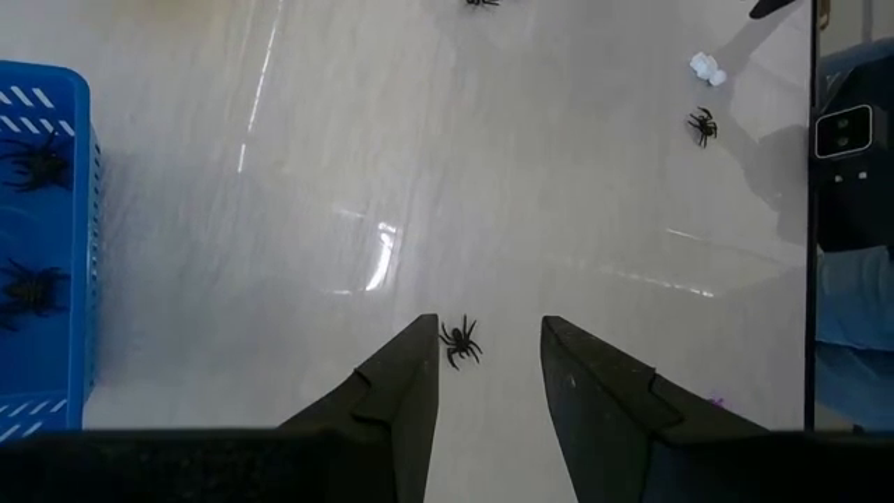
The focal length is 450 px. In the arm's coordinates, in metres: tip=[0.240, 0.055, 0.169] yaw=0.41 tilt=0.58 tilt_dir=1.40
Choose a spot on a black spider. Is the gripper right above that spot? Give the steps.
Black spider: pixel (42, 165)
Spot straight below the gripper: (371, 322)
Offset right in the picture ≈ -0.165 m
Offset up in the picture ≈ 0.077 m
Picture right, in the arm's axes = (cos(yaw), sin(yaw)) = (cos(0.41), sin(0.41)) = (0.917, 0.399)
Picture up, in the arm's axes = (-sin(yaw), cos(yaw)) = (-0.399, 0.917)
Move = offset right * picture right + offset up * picture up = -0.165 * (0.917, 0.399) + 0.077 * (-0.399, 0.917) = (-0.182, 0.005) m
Goal = tip + move = (0.240, 0.055) + (-0.182, 0.005) = (0.058, 0.060) m
Distance to move = sqrt((-0.182)^2 + 0.005^2) = 0.182 m
Lined up (within 0.02 m)? 0.182 >= 0.02, so no
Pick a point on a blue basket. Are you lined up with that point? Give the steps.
Blue basket: pixel (50, 214)
Spot straight below the gripper: (371, 322)
Offset right in the picture ≈ -0.160 m
Offset up in the picture ≈ 0.053 m
Picture right, in the arm's axes = (cos(yaw), sin(yaw)) = (cos(0.41), sin(0.41)) = (0.917, 0.399)
Picture up, in the arm's axes = (-sin(yaw), cos(yaw)) = (-0.399, 0.917)
Move = offset right * picture right + offset up * picture up = -0.160 * (0.917, 0.399) + 0.053 * (-0.399, 0.917) = (-0.168, -0.015) m
Goal = tip + move = (0.240, 0.055) + (-0.168, -0.015) = (0.072, 0.040) m
Distance to move = sqrt((-0.168)^2 + (-0.015)^2) = 0.169 m
Lined up (within 0.02 m)? 0.169 >= 0.02, so no
